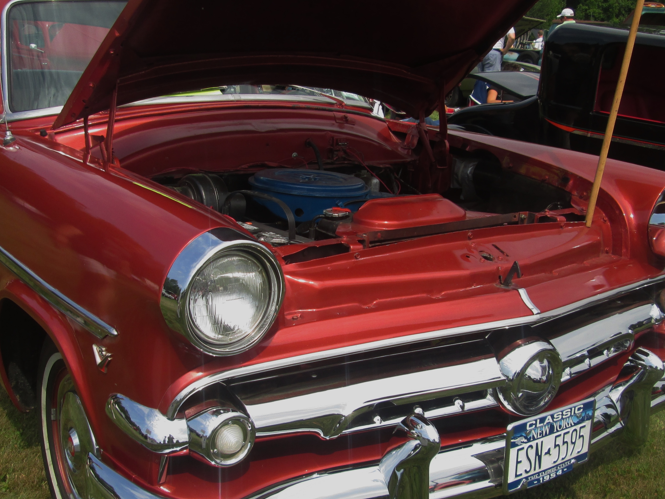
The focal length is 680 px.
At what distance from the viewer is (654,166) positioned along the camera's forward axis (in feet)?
14.5

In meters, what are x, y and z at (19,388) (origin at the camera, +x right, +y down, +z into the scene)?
(-0.99, 0.44, 2.07)

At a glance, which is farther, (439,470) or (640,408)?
(640,408)

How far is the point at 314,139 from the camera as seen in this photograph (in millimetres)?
2969

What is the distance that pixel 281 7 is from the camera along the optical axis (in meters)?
2.11

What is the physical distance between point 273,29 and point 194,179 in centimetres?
56

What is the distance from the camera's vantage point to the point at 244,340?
1.37 meters

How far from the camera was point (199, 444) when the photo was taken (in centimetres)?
134

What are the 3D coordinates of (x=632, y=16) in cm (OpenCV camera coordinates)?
(111, -86, 262)

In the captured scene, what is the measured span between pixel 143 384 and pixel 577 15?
102 ft

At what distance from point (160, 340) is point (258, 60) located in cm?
134

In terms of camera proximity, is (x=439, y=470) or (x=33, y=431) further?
(x=33, y=431)

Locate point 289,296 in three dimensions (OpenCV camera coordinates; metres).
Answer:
(-0.10, 0.11, 1.52)

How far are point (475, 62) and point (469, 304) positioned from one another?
1254 mm

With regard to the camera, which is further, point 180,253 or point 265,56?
point 265,56

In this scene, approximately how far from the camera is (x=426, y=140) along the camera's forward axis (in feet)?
9.53

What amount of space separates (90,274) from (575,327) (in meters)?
1.31

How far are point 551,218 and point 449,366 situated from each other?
81cm

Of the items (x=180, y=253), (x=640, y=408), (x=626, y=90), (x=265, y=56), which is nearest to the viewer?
(x=180, y=253)

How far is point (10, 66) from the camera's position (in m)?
2.33

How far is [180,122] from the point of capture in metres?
2.69

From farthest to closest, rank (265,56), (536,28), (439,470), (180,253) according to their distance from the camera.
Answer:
(536,28) > (265,56) > (439,470) > (180,253)

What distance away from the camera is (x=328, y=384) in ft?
5.01
